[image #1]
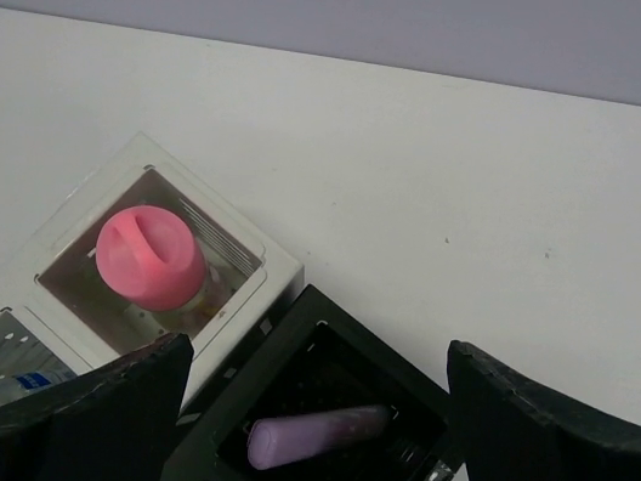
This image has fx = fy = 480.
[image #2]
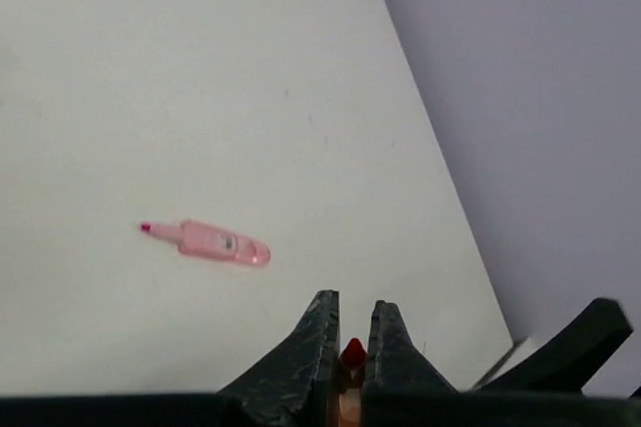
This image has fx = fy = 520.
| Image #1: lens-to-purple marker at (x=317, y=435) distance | 24.2 centimeters |
